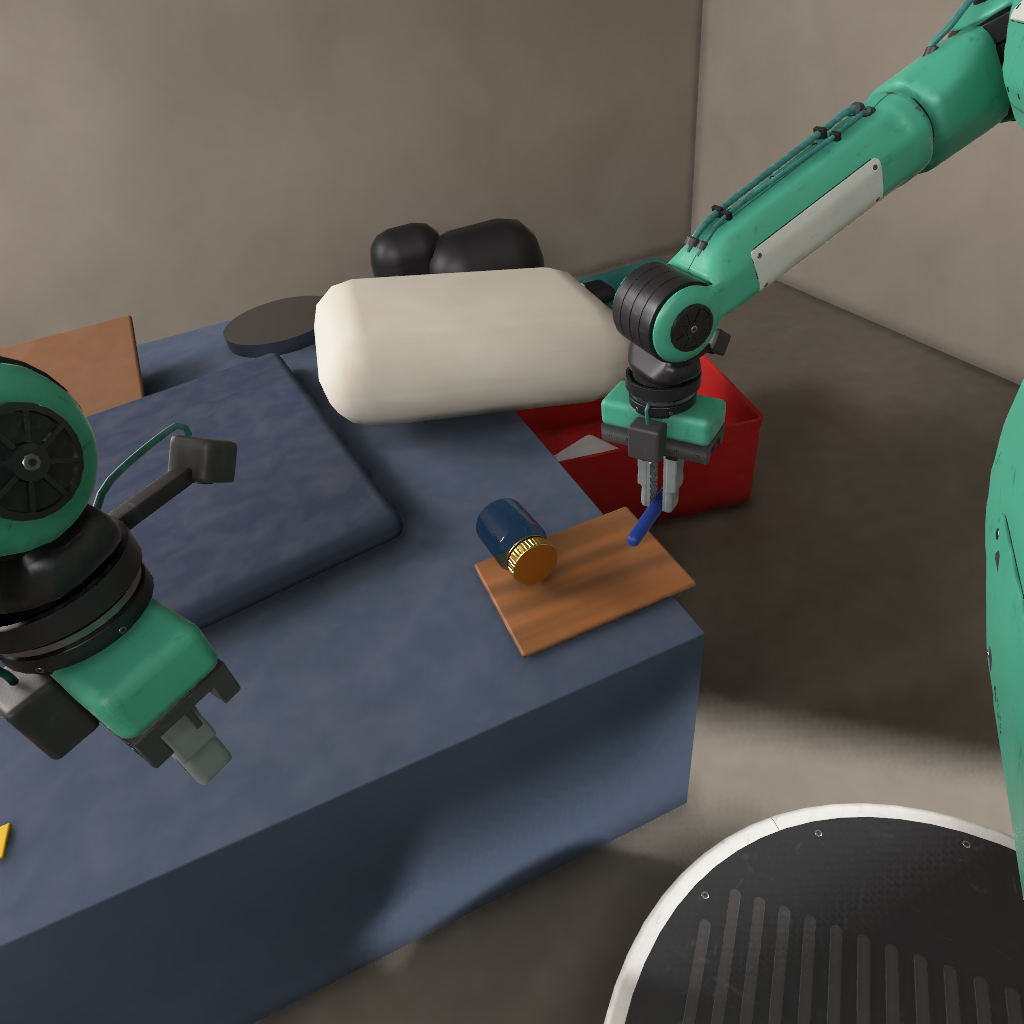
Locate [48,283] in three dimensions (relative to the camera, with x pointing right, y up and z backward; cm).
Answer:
(-139.6, 68.8, -191.1)

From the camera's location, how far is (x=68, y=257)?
74.54 inches

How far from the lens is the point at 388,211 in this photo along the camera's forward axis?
2158 mm

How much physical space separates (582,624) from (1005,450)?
49.2 cm

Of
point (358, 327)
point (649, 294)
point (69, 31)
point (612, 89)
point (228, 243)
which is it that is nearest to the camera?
point (649, 294)

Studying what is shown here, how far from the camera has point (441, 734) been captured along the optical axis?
63.2 centimetres

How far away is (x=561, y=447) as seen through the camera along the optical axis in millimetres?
1658

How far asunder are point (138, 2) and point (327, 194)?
2.056 feet

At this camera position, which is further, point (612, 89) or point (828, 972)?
point (612, 89)

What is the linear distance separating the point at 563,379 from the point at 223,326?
3.233 feet

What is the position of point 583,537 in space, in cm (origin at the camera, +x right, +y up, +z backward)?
(9.1, -3.3, -80.9)

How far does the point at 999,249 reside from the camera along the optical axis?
1.55 meters

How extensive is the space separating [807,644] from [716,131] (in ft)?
6.63

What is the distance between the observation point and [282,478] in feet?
3.06

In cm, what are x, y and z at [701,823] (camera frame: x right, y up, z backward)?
(27.4, -45.0, -91.7)

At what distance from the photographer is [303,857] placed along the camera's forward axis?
2.077ft

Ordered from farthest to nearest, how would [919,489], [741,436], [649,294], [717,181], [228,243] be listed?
[717,181], [228,243], [919,489], [741,436], [649,294]

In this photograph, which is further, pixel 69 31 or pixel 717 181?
pixel 717 181

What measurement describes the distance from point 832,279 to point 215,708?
2154 mm

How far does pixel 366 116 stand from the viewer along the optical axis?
6.490 feet

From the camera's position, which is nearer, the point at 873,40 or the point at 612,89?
the point at 873,40

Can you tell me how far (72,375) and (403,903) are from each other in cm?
116.1

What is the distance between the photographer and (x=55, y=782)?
64.7 cm
